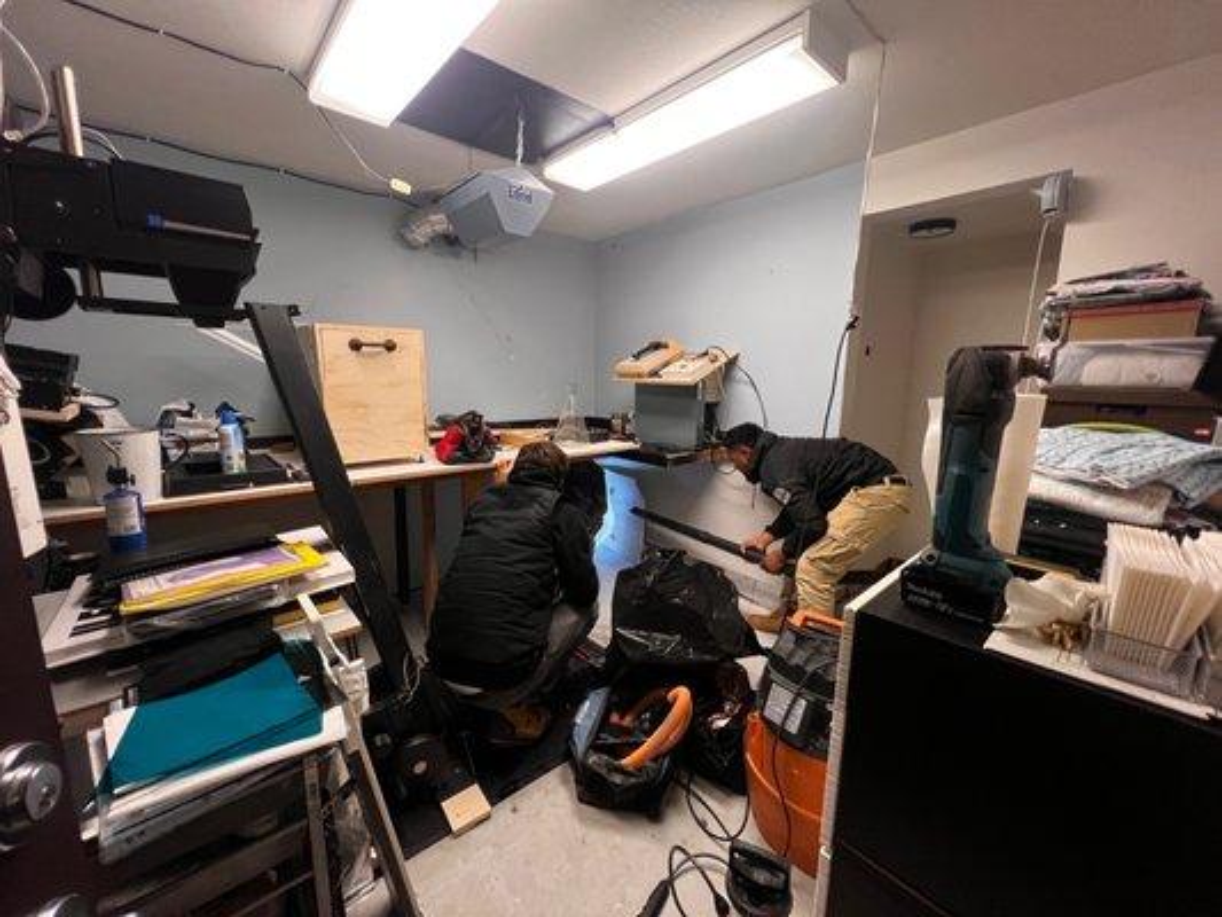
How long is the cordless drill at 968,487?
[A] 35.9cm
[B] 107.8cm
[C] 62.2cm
A
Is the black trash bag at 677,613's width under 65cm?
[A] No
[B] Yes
B
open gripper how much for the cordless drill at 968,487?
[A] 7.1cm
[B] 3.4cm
A
